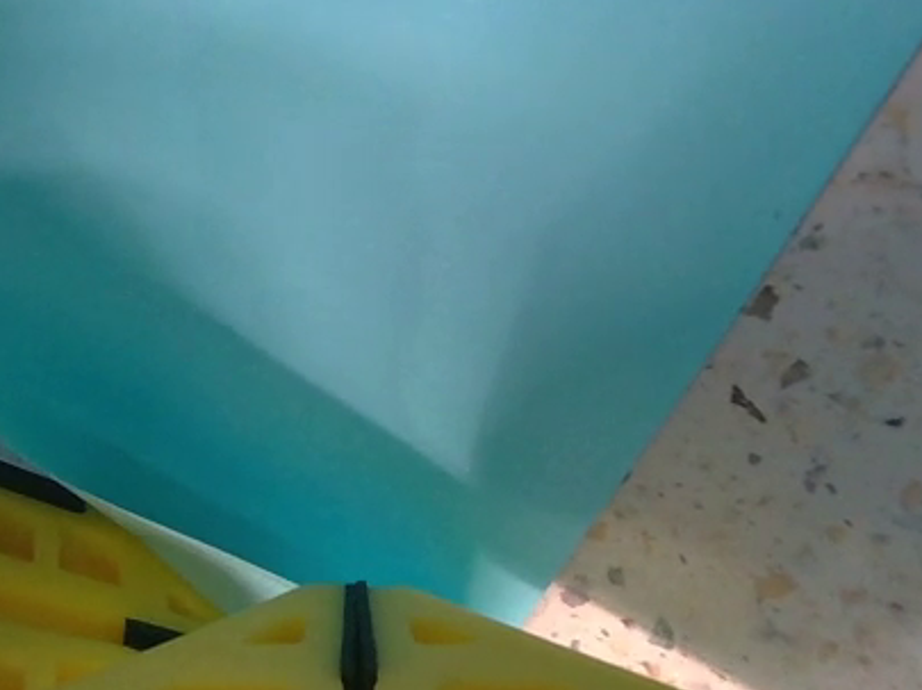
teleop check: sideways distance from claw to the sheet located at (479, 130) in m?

0.012 metres right

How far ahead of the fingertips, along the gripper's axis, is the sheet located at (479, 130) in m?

~0.022 metres

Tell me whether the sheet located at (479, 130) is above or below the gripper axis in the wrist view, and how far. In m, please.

0.047 metres up

